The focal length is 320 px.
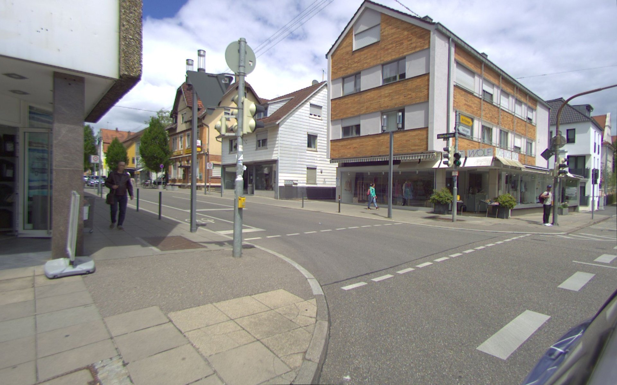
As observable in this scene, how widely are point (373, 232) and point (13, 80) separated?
8.80m

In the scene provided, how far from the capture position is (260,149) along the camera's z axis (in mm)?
27412

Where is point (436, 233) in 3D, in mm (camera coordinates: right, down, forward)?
(4116, 1338, 9903)

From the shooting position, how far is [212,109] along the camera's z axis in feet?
19.4

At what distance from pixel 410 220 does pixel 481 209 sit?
21.7 ft

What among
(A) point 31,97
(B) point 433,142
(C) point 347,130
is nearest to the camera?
(A) point 31,97

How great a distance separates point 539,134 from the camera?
1152 inches

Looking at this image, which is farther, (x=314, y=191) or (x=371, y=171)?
(x=314, y=191)

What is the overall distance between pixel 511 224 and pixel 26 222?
1536 centimetres

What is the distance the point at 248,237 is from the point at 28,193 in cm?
482

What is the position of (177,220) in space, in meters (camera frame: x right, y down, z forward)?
(-4.32, 1.04, 10.86)

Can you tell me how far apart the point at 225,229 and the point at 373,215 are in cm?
803

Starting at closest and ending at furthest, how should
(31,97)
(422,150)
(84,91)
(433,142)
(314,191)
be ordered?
(84,91)
(31,97)
(433,142)
(422,150)
(314,191)

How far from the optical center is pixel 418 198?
2071 cm

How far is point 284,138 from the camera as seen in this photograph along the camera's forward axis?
25.7 meters

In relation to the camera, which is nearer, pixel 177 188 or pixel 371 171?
pixel 371 171

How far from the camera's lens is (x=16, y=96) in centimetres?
650

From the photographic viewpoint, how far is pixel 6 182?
714cm

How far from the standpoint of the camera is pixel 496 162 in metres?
15.5

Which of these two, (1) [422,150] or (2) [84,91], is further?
(1) [422,150]

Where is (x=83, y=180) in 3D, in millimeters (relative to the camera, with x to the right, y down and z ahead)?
(-3583, -129, 5179)

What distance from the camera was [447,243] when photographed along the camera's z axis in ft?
26.8

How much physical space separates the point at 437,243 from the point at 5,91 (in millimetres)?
9801
